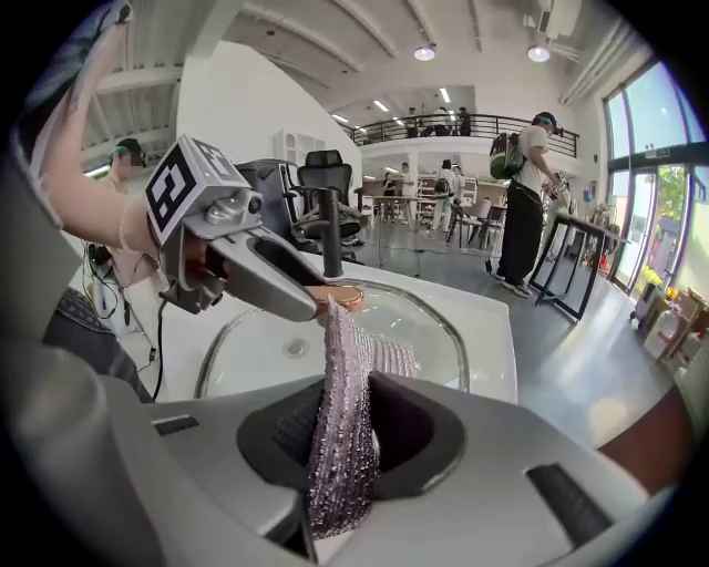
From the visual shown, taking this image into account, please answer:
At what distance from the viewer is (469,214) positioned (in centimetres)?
206.4

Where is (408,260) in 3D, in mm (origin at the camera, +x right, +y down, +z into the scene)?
(576, -291, 1824)

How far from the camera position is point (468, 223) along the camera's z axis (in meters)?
2.199

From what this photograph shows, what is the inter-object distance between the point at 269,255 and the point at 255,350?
118 millimetres

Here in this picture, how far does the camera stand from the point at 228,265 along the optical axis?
104 millimetres

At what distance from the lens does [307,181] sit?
1.392 meters

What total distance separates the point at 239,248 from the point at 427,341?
215 mm

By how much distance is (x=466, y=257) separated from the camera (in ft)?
6.494

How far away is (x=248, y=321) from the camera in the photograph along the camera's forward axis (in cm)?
22.0

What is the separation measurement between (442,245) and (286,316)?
2.806 meters

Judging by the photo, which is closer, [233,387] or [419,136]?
[233,387]

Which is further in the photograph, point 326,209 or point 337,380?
point 326,209

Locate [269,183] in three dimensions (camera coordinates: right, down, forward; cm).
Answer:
(-71.2, -84.5, 114.4)

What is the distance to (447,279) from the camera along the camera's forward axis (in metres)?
1.432

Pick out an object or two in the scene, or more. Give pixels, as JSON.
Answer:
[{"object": "silvery scrubbing cloth", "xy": [347, 432]}, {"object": "handle", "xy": [337, 296]}]

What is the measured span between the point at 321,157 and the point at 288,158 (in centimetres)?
133.9

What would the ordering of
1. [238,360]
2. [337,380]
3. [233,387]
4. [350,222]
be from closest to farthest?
1. [337,380]
2. [233,387]
3. [238,360]
4. [350,222]

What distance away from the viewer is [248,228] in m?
0.141
